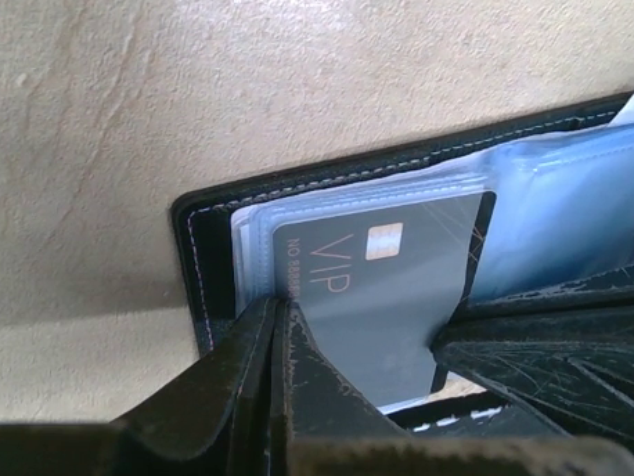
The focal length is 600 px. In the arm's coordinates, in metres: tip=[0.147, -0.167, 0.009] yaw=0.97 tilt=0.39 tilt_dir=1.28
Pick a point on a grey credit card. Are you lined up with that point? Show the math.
Grey credit card: pixel (373, 269)
Spot straight below the gripper: (266, 291)
Offset right in the picture ≈ 0.026 m
Offset up in the picture ≈ 0.006 m
Picture right, in the arm's axes = (cos(yaw), sin(yaw)) = (cos(0.97), sin(0.97)) = (0.565, 0.825)
Picture up, in the arm's axes = (-sin(yaw), cos(yaw)) = (-0.825, 0.565)
Move = offset right · picture right + offset up · picture up = 0.026 · (0.565, 0.825) + 0.006 · (-0.825, 0.565) = (0.010, 0.025) m
Goal = tip + move = (0.147, -0.167) + (0.010, 0.025) = (0.157, -0.142) m
Distance to move = √(0.010² + 0.025²) = 0.027 m
Lined up (within 0.02 m)? 0.027 ≥ 0.02, so no
